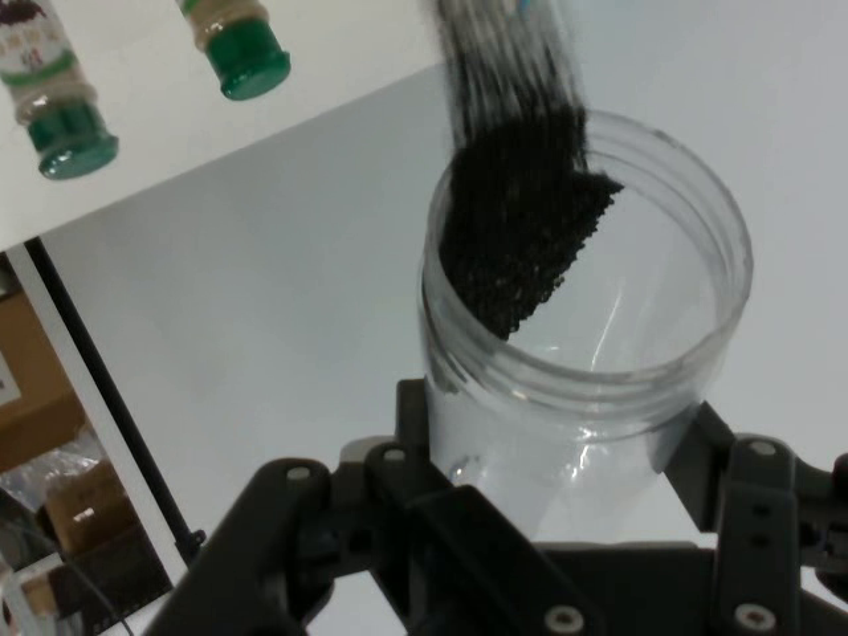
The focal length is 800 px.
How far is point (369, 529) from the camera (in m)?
0.135
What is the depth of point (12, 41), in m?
0.360
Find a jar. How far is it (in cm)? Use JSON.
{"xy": [233, 33], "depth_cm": 37.4}
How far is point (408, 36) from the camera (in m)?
0.745
